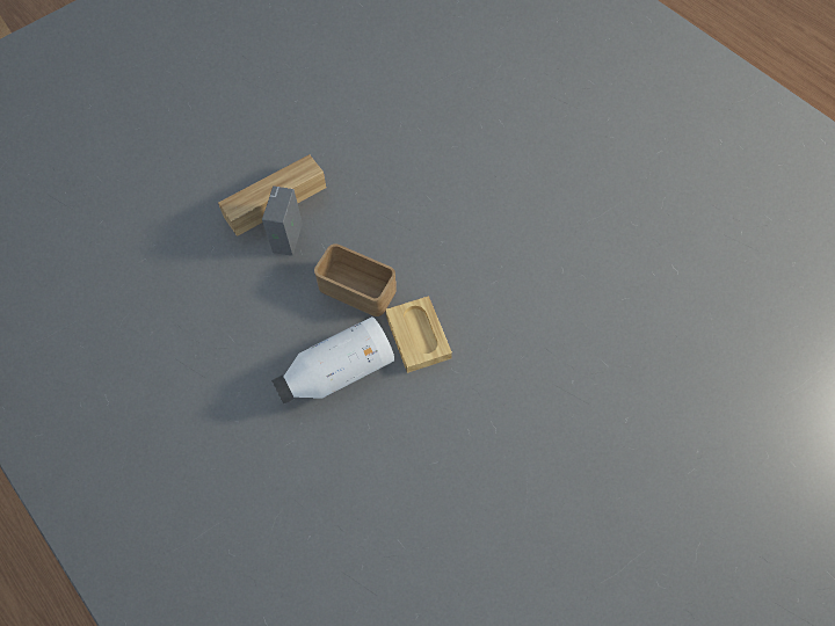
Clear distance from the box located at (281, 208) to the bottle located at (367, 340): 13.9 cm
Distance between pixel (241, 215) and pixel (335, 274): 13.6 cm
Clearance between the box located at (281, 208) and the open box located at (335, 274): 4.9 cm
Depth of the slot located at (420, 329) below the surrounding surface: 0.8 cm
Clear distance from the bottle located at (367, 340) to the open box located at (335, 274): 1.8 cm
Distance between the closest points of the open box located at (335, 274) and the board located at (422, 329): 0.4 cm
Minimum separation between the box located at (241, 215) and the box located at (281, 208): 1.2 cm
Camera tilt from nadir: 27 deg
